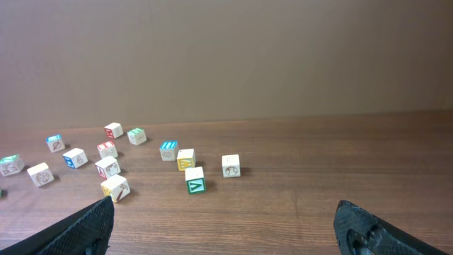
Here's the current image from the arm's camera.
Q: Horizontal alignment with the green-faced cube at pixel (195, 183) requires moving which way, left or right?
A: Left.
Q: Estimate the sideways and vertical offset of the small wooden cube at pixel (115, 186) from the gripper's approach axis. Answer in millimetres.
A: 176 mm left, 169 mm down.
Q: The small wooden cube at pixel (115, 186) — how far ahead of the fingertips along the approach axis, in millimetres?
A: About 221 mm.
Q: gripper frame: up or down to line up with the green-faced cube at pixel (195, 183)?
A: Down.
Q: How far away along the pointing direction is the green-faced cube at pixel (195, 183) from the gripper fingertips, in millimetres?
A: About 228 mm.
